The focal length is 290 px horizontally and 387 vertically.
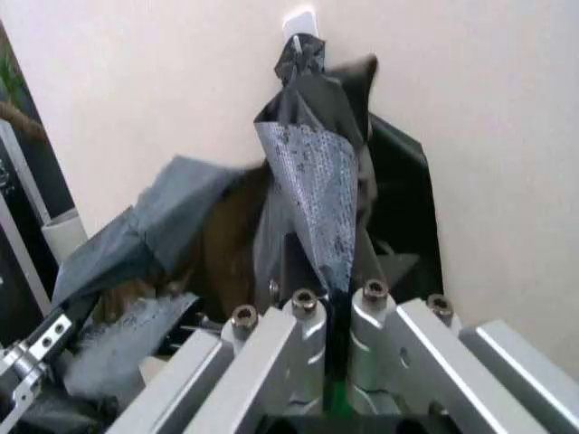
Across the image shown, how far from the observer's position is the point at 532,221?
40.8 centimetres

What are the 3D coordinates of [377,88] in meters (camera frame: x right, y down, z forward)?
(0.132, -0.143, 0.426)

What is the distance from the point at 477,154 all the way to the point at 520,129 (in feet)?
0.17

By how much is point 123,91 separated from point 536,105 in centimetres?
66.7

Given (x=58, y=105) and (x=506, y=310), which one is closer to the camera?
(x=506, y=310)

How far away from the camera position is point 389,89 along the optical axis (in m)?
0.42

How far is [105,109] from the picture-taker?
0.59m

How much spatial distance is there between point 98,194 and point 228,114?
1.189ft

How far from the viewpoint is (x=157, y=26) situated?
507 millimetres

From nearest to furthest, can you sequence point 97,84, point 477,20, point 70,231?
point 477,20, point 97,84, point 70,231

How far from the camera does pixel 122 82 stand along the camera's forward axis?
55.9 centimetres

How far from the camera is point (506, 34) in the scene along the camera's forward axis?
1.199 ft

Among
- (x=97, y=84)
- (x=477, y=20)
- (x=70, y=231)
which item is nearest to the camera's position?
(x=477, y=20)

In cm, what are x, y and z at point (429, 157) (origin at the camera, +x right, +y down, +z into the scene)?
(20.9, -6.7, 42.8)

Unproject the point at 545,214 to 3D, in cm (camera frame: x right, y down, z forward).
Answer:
(35.7, -0.4, 40.1)

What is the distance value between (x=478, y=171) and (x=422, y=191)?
8.6 cm

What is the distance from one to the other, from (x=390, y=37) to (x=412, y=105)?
0.08m

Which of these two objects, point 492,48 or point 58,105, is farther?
point 58,105

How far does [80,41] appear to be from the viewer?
22.17 inches

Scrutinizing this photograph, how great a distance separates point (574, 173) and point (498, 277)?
0.453ft

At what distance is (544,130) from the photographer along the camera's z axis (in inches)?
14.87

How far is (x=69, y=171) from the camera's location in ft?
2.15

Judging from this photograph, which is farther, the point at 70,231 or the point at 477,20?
the point at 70,231
